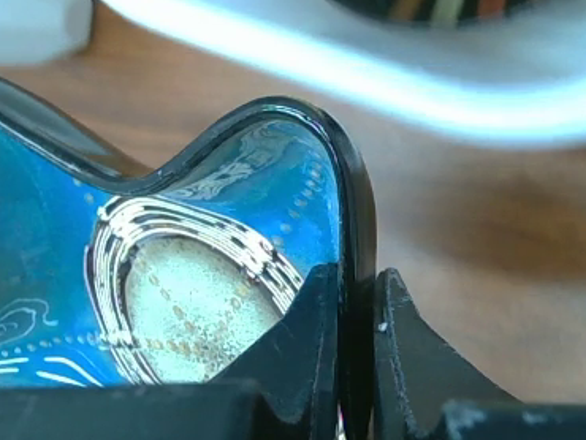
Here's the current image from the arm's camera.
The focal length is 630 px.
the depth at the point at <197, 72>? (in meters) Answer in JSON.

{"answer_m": 0.41}

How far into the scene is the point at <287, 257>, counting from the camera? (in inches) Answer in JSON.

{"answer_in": 6}

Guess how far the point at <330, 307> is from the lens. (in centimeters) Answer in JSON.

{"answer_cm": 11}

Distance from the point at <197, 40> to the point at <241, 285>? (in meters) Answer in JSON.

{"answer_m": 0.10}

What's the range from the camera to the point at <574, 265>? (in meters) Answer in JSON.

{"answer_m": 0.29}

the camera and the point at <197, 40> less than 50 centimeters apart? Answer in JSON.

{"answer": true}

